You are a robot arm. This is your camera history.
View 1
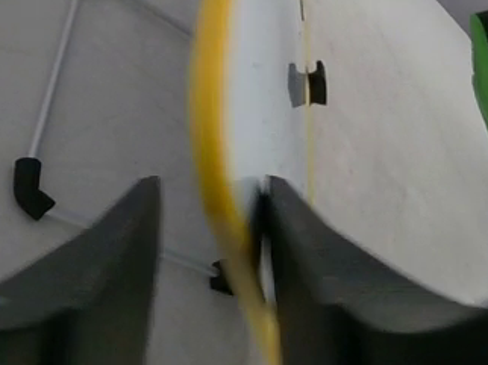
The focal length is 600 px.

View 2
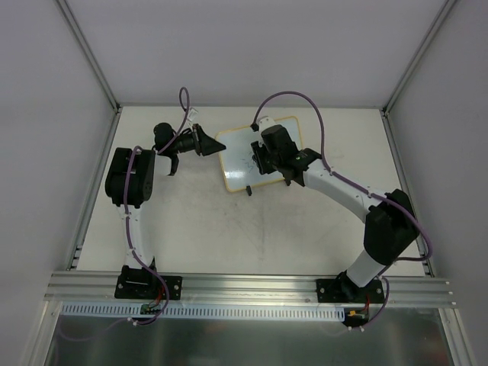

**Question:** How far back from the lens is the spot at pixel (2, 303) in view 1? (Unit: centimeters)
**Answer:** 7.4

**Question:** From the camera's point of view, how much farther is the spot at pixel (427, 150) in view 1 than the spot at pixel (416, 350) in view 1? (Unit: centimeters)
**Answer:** 48.2

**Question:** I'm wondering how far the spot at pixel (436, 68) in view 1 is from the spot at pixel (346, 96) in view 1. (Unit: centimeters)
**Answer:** 21.2

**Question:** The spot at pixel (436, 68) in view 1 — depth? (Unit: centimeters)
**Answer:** 63.2

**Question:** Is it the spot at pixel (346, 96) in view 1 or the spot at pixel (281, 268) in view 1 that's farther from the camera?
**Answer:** spot at pixel (346, 96) in view 1

